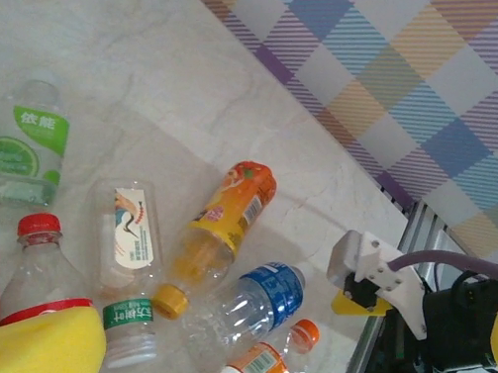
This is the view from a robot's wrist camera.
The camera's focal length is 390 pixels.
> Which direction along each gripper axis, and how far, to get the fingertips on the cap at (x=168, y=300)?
Using the gripper's own axes, the move from the fingertips to the cap at (x=168, y=300) is 11.2 centimeters to the left, 17.6 centimeters down and 19.6 centimeters forward.
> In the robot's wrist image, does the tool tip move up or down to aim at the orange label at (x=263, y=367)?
Go down to aim at the orange label at (x=263, y=367).
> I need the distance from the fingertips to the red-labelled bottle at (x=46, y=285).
The red-labelled bottle at (x=46, y=285) is 28.0 centimeters away.
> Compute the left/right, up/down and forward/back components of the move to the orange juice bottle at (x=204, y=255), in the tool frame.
In the end effector's frame, the offset from the fingertips to the orange juice bottle at (x=204, y=255) is 9.2 centimeters to the left, 17.0 centimeters down and 25.4 centimeters forward.
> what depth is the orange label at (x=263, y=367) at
Looks like 35.2 centimeters.
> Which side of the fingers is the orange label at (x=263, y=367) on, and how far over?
It comes to 2.8 centimeters to the left.
